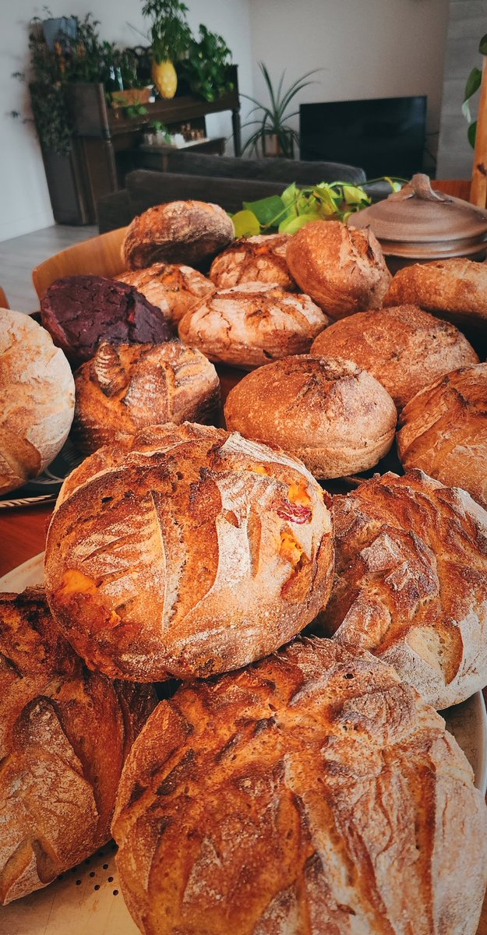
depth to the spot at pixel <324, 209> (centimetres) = 184.2
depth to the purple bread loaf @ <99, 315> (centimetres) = 136.8
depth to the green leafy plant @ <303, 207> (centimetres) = 186.6
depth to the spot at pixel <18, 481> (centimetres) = 122.5
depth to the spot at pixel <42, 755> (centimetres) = 89.3
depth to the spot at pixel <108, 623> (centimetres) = 89.6
